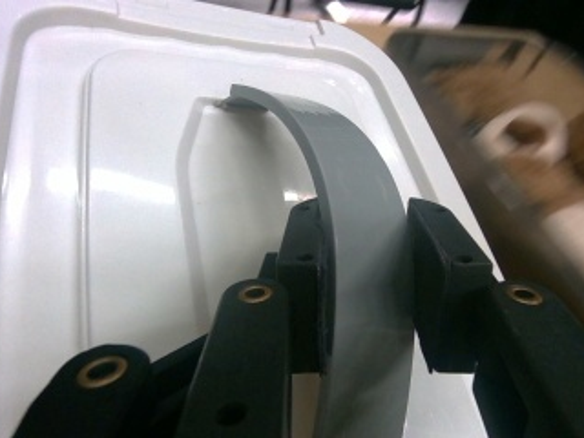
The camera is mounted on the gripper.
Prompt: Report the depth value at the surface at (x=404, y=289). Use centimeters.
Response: Maybe 8.8 cm.

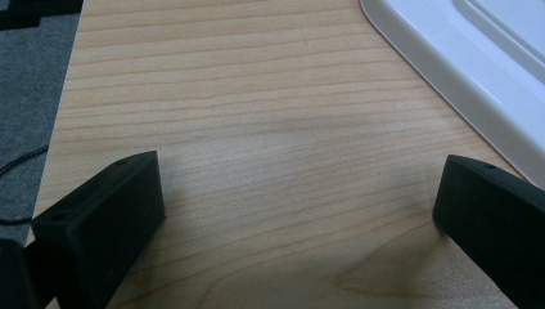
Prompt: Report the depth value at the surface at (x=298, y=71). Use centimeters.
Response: Maybe 12.6 cm.

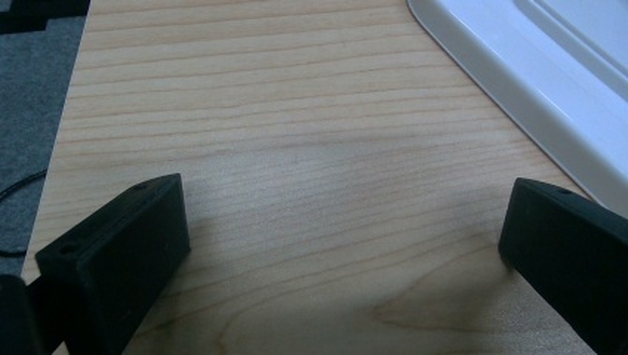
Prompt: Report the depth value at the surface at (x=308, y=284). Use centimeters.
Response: Maybe 9.4 cm.

